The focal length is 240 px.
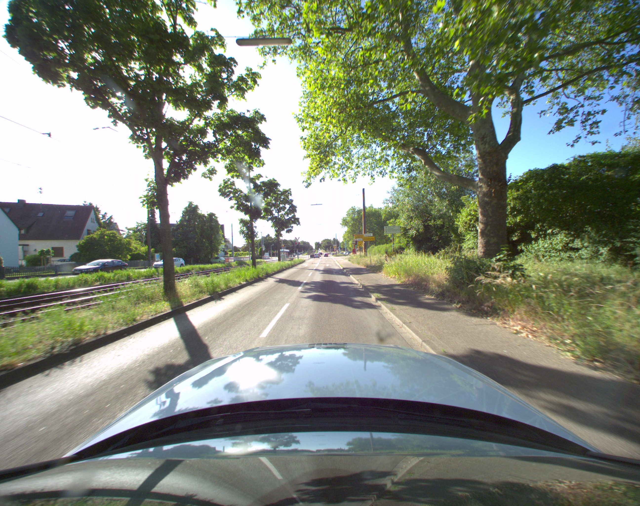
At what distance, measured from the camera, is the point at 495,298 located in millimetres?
4950

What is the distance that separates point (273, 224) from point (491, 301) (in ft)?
76.5

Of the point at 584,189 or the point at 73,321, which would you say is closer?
the point at 73,321

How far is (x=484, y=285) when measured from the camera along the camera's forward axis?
5.38m

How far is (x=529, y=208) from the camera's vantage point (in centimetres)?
1030

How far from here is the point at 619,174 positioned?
29.3 ft

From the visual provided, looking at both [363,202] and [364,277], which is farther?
[363,202]

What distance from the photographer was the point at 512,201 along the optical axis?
36.2 feet

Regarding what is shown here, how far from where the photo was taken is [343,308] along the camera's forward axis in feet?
21.7

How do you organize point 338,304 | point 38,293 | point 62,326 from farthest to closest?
point 38,293 > point 338,304 > point 62,326

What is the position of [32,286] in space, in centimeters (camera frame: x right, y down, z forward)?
(-1336, 160, 1095)

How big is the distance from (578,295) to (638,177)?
7.81 meters

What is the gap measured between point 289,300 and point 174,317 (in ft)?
10.6

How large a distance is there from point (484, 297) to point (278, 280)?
1102 cm

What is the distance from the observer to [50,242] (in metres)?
33.6

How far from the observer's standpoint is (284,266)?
23.6 meters

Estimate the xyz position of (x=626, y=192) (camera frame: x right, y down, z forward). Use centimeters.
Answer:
(1062, -205, 842)

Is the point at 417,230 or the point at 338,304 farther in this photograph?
the point at 417,230

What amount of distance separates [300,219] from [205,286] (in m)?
19.1

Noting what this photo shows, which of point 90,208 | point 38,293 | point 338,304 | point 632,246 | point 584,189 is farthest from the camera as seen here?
point 90,208

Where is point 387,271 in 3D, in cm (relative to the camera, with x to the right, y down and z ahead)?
(360, 111, 1367)

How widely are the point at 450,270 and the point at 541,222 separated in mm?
7976

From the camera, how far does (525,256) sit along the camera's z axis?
1238 cm
